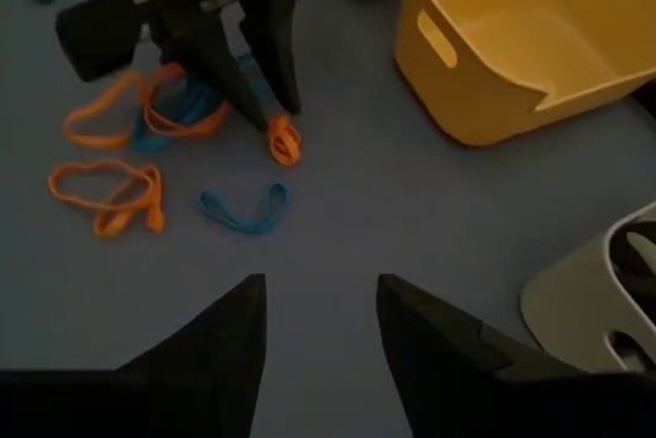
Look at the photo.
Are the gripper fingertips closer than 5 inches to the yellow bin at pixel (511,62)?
no

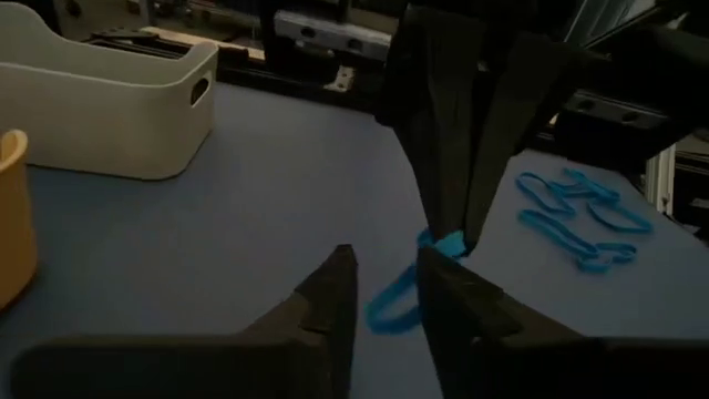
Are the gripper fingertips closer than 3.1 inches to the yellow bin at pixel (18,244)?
no

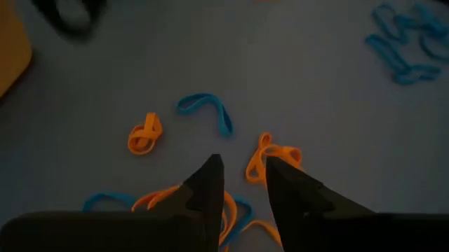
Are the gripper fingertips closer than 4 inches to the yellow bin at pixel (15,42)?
no

